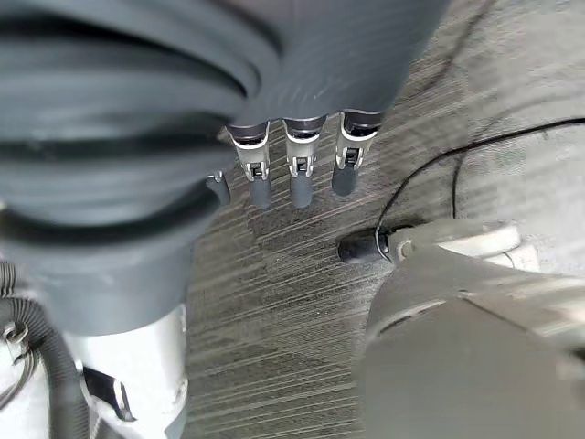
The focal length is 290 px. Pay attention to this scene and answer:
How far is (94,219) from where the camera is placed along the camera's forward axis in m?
0.055

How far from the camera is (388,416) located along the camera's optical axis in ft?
0.430

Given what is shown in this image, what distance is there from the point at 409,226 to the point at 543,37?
385 mm

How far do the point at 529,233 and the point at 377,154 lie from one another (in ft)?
1.035

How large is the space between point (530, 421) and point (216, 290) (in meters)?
0.705

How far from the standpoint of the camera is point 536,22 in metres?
0.482

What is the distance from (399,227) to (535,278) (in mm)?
468

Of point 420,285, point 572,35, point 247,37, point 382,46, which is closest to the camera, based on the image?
point 247,37

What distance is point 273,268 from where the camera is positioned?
0.689 meters

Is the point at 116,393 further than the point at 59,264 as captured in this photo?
Yes

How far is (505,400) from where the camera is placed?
0.312 ft

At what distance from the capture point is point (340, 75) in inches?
3.06

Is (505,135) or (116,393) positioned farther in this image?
(505,135)

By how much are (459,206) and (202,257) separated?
0.584m

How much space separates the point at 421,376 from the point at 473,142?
22.04 inches

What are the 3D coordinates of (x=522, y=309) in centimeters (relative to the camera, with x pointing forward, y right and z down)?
(12.1, 10.1, 3.1)

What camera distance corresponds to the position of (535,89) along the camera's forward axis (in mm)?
500

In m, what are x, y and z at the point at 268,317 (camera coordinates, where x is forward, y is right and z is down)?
(0.714, -0.027, 0.206)

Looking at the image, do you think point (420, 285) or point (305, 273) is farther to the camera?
point (305, 273)

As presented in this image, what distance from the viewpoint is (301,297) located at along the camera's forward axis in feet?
2.239

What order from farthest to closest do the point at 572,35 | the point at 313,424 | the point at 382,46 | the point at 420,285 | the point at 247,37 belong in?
the point at 313,424 > the point at 572,35 > the point at 420,285 > the point at 382,46 > the point at 247,37

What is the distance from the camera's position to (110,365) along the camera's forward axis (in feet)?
0.232

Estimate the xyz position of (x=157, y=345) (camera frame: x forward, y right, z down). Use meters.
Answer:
(0.069, -0.029, 0.026)
